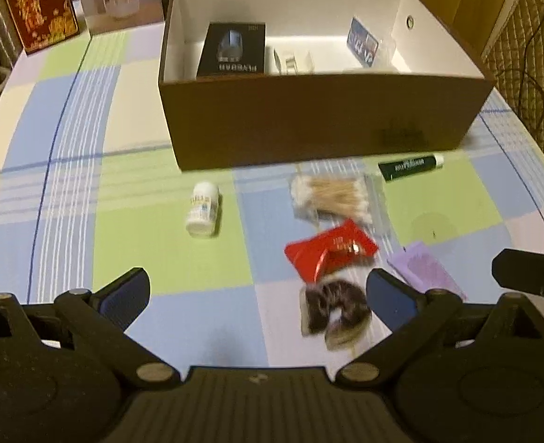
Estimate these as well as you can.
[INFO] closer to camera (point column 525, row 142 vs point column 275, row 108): Point column 275, row 108.
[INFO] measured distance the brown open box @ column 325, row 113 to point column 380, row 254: 14.4 cm.
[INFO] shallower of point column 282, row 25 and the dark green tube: The dark green tube.
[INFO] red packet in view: Yes.
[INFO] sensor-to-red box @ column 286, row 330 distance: Red box not found.
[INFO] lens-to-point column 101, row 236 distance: 31.7 cm.
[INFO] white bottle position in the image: column 203, row 209
